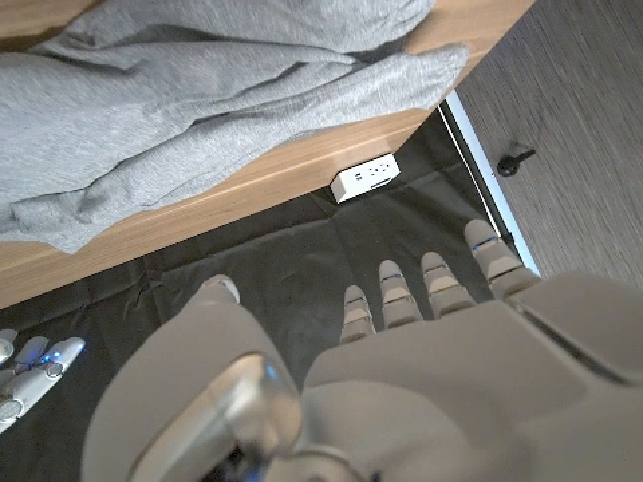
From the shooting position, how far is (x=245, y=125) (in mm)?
261

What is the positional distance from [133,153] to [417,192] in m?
0.607

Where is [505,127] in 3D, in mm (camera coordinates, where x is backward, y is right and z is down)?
(-1311, 789, -443)

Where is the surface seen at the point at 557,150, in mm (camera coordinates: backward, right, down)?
(-1211, 935, -326)

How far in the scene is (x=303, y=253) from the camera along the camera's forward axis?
2.107 ft

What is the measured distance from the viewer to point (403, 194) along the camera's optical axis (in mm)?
719

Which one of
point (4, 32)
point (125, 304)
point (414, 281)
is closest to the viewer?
point (4, 32)

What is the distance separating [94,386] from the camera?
20.09 inches

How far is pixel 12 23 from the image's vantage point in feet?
0.521

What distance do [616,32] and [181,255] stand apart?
1514mm

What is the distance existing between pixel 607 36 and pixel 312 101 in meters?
1.382

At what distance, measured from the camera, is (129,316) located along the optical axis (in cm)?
55.0

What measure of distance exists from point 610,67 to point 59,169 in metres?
1.555

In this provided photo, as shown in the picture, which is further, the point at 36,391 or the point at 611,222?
the point at 611,222

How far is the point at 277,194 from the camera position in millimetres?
595

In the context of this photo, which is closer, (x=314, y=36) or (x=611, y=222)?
(x=314, y=36)

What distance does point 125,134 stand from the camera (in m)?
0.243

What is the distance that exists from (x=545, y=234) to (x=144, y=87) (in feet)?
5.097

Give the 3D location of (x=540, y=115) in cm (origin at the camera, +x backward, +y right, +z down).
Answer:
(-122.4, 87.3, -45.6)

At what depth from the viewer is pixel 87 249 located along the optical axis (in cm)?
44.6

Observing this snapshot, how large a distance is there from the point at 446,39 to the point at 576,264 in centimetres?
130.6

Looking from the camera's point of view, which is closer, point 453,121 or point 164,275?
point 164,275

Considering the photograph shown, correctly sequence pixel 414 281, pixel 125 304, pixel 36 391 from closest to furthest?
pixel 36 391, pixel 125 304, pixel 414 281
